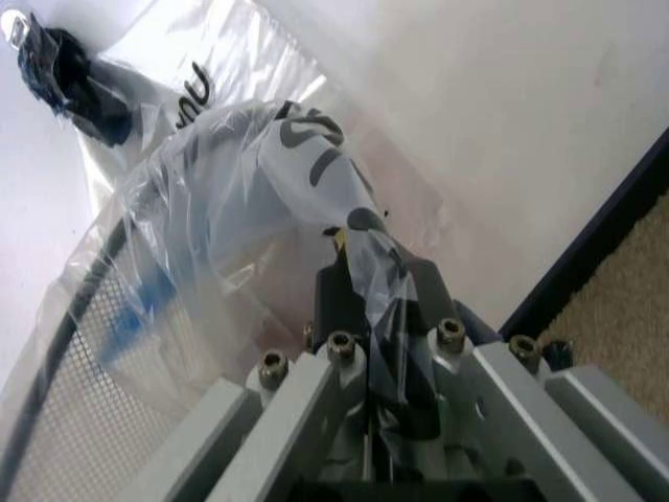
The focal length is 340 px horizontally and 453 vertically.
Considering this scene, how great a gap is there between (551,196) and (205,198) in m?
0.411

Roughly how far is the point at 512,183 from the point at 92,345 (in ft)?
1.379

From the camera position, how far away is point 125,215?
17.8 centimetres

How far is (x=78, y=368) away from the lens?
187 millimetres

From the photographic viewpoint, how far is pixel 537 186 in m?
0.403

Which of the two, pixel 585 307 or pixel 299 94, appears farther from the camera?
pixel 585 307

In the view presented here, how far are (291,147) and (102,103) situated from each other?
0.943ft

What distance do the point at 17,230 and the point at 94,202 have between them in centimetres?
10.2

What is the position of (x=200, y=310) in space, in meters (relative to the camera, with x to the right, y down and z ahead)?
(-0.072, 0.023, 0.184)

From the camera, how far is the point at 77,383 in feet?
0.614

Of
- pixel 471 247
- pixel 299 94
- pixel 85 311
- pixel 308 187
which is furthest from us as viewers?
pixel 471 247

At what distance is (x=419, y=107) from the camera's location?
36.2 cm

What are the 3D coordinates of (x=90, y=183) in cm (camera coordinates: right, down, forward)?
(-25.7, -5.6, 35.7)

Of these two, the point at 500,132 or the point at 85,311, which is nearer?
the point at 85,311

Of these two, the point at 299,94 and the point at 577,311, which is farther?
the point at 577,311

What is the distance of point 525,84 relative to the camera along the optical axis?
0.362m

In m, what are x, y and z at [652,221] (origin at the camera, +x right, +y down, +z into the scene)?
(0.395, -0.030, 0.413)

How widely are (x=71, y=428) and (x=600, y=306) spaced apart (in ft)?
1.785

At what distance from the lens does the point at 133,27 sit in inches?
12.22

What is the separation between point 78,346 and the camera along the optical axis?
0.186 metres

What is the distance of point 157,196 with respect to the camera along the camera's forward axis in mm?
174

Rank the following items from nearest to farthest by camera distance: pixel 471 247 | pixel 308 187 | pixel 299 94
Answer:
pixel 308 187 → pixel 299 94 → pixel 471 247

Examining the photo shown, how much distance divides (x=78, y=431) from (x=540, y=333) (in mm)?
521
